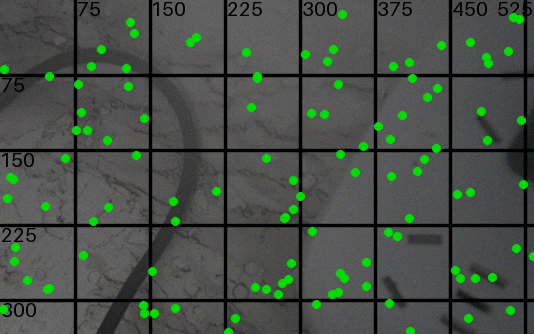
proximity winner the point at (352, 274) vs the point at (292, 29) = The point at (352, 274)
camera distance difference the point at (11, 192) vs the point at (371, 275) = 4 cm
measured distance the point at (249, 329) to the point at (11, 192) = 11 cm
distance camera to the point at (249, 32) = 16 cm
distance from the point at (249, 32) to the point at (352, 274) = 9 cm
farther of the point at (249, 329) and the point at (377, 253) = The point at (249, 329)
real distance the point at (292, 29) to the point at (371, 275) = 9 cm
